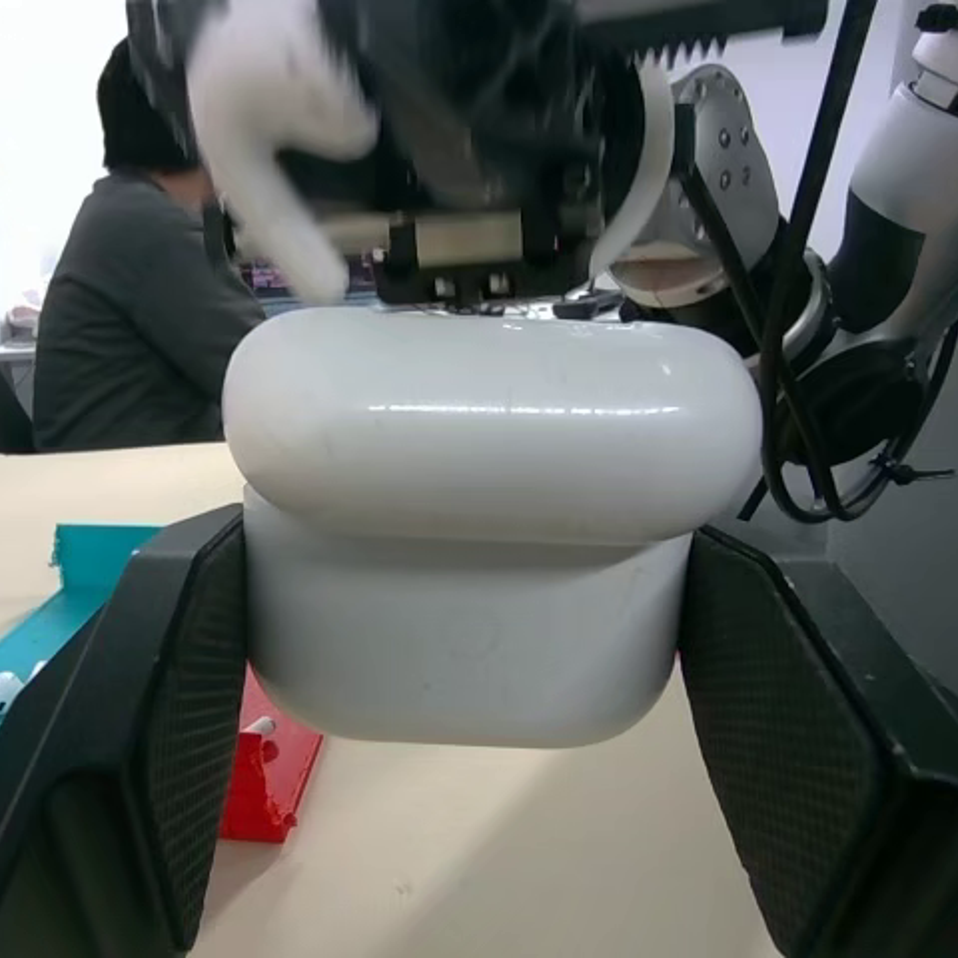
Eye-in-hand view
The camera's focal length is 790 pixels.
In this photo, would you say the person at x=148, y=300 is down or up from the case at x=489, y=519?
Up
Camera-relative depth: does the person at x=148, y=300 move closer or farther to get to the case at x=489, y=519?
Closer
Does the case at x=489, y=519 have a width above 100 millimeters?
Nope
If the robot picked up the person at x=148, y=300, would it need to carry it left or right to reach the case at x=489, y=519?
Right
